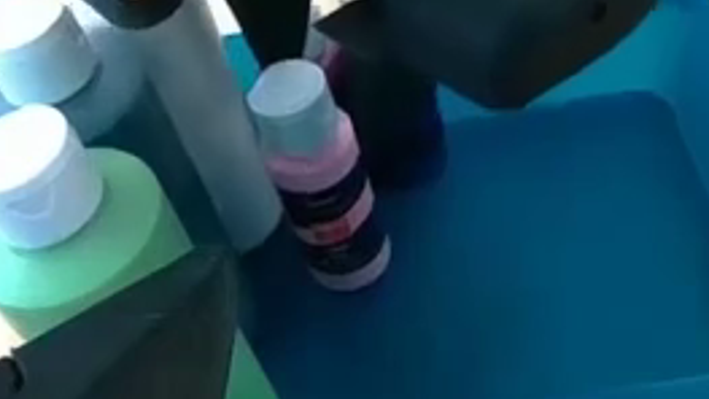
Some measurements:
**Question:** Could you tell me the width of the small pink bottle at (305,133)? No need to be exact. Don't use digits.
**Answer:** One inch.

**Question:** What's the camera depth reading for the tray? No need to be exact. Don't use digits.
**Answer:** Thirteen inches.

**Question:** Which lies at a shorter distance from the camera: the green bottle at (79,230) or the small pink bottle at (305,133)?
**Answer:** The green bottle.

